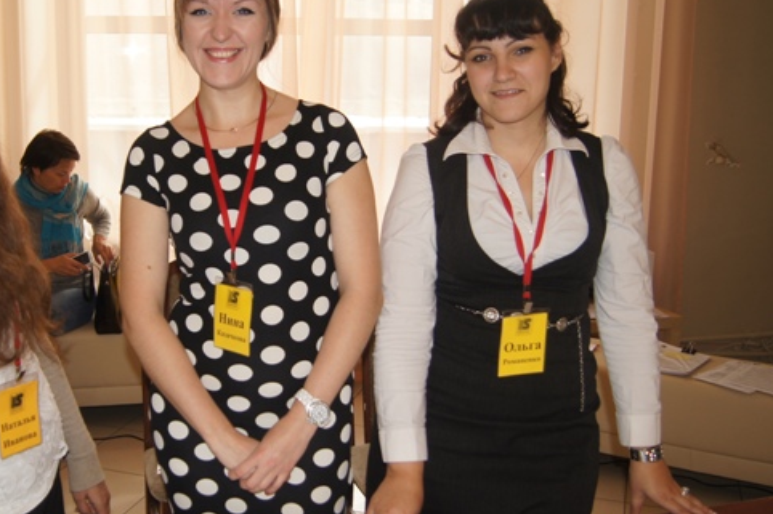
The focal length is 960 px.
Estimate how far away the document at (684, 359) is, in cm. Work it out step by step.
Endpoints: (658, 346), (709, 360)
True size ≈ 19.8 cm
Size in the image = √((709 − 658)² + (360 − 346)²) = 53 px
Distance from the camera = focal length × true size ÷ size in the image = 960 × 19.8 ÷ 53 = 358.6 cm
